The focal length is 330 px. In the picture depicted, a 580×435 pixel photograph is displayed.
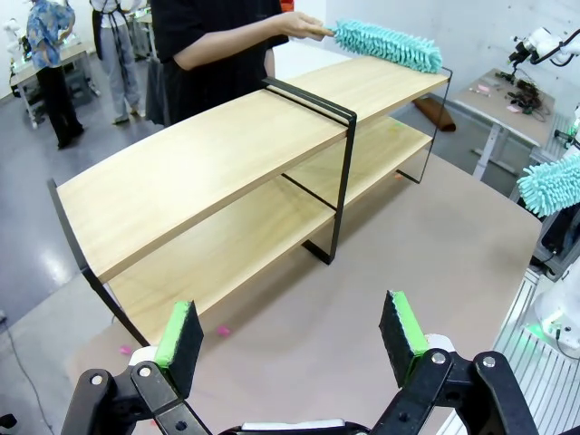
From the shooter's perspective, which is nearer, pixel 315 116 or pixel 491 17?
pixel 315 116

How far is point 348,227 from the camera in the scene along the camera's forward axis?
79.7 centimetres

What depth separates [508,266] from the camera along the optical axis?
70.8 cm

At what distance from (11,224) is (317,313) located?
8.366ft

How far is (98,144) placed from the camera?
2543 millimetres

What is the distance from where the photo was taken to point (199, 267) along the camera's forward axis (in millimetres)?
516

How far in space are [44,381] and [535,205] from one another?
2044 mm

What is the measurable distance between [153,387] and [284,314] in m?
0.571

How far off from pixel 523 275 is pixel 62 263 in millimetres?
2238

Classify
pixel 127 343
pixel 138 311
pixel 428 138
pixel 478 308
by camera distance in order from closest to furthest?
pixel 138 311
pixel 127 343
pixel 478 308
pixel 428 138

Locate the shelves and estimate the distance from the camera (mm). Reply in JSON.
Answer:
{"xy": [209, 163], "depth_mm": 408}

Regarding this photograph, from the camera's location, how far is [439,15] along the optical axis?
2513mm

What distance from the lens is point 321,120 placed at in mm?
484

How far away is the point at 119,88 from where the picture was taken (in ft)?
8.113

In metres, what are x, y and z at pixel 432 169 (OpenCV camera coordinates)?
(0.451, -0.170, 0.969)

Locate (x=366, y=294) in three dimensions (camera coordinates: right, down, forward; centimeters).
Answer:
(16.0, 15.2, 66.8)

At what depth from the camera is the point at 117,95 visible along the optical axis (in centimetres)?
250.9

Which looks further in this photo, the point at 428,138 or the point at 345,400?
the point at 428,138
